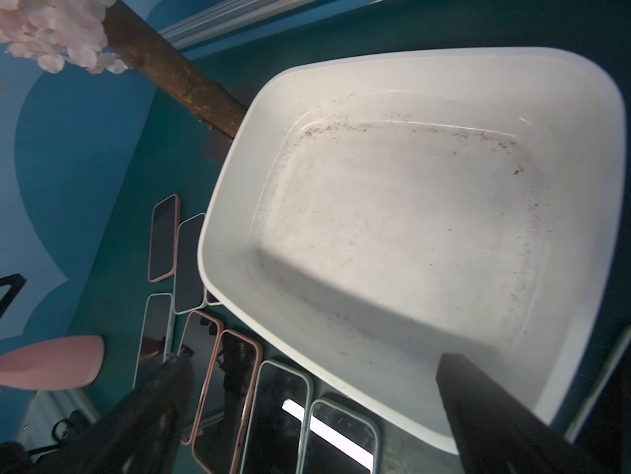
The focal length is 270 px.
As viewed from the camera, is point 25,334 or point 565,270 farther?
point 25,334

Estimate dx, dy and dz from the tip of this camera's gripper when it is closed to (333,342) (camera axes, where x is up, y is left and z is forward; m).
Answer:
(-0.053, -0.020, 0.180)

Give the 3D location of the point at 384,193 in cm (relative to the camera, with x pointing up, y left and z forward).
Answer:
(4.9, -8.1, 31.5)

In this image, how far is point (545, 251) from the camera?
0.732 ft

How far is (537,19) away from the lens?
27.7 cm

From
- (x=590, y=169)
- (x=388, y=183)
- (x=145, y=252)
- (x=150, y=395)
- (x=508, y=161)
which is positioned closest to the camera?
(x=150, y=395)

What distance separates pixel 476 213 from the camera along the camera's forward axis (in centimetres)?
26.3

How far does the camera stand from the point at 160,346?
44.6 centimetres

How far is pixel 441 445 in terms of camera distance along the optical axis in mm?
173

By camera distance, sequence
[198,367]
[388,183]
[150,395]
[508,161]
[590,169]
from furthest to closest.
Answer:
[198,367] > [388,183] > [508,161] > [590,169] > [150,395]

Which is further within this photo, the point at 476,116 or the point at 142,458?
the point at 476,116

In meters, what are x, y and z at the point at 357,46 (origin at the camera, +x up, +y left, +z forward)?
(0.267, -0.063, 0.389)

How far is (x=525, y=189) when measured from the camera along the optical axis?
246 mm

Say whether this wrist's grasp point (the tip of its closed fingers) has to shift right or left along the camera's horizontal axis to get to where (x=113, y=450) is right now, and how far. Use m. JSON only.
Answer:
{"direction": "left", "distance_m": 0.046}

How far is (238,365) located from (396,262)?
0.787 ft

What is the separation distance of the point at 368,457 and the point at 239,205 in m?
0.298

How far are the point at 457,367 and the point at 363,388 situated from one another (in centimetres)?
14.1

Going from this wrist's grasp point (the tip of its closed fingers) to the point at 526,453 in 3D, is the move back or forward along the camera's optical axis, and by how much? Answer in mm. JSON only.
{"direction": "back", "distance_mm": 37}

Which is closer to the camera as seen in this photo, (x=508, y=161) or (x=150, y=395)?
(x=150, y=395)

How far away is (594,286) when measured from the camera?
16.2 cm

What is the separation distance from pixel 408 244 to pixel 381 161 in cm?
10.3

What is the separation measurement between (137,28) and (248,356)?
0.397m

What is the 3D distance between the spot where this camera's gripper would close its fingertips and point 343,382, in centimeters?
13.2

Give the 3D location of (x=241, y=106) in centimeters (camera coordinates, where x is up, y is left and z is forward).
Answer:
(20.8, 12.5, 43.9)

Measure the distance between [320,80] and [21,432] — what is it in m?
0.946

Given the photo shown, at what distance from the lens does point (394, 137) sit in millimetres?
324

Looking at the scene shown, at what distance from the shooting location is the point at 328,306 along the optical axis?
0.317m
